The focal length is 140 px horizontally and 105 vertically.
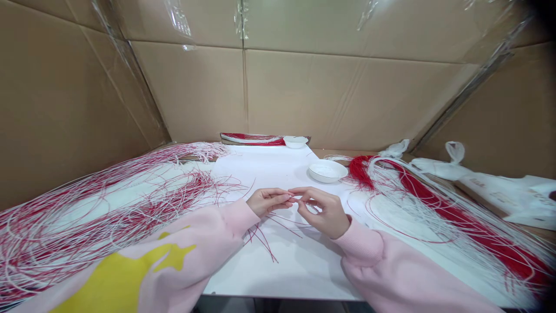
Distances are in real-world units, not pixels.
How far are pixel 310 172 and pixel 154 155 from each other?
1.837ft

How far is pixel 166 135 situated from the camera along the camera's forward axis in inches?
24.15

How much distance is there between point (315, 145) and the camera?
0.66 meters

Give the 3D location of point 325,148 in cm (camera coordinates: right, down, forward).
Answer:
(26.1, -4.9, 67.2)

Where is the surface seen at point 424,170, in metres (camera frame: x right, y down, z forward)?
(0.563, 0.073, 0.502)

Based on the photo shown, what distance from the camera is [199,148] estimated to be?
1.723ft

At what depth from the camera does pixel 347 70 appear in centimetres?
45.7

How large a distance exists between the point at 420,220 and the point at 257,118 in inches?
24.27

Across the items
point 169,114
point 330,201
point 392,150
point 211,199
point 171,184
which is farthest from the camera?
point 392,150

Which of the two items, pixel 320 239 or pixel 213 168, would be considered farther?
pixel 213 168

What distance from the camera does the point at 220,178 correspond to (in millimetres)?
408

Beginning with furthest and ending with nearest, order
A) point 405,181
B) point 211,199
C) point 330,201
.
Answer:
point 405,181 > point 211,199 > point 330,201

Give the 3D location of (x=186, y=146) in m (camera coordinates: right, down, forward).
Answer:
(-0.334, -0.048, 0.530)

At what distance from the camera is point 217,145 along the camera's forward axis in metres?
0.55

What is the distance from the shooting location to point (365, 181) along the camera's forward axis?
0.43m

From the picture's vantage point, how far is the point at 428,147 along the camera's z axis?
60.7 cm

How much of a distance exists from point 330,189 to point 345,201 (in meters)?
0.05

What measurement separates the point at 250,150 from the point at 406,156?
77.5cm

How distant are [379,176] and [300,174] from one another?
0.883 ft

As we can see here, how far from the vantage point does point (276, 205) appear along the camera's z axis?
272mm

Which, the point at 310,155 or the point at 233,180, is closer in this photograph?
the point at 233,180

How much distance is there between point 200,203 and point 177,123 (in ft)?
1.61
